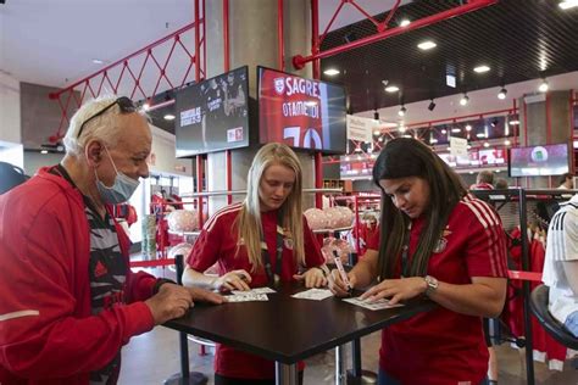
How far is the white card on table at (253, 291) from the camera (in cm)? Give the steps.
Edges: (231, 291), (276, 291)
Actual size: about 17.6 cm
Size in pixels = 276 - 231 = 45 px
Focal length: about 440 px
Depth = focal length * actual size / size in pixels = 440 * 17.6 / 45 = 172.1 cm
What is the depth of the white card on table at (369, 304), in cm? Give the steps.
Edges: (343, 301), (403, 305)
Actual size: about 19.9 cm
Size in pixels = sqrt((403 - 343)^2 + (305 - 301)^2) = 60 px
Depth = focal length * actual size / size in pixels = 440 * 19.9 / 60 = 145.9 cm
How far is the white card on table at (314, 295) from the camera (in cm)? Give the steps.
Edges: (294, 293), (333, 295)
Actual size: about 14.7 cm
Size in pixels = sqrt((333 - 294)^2 + (295 - 293)^2) = 39 px
Depth = focal length * actual size / size in pixels = 440 * 14.7 / 39 = 165.8 cm
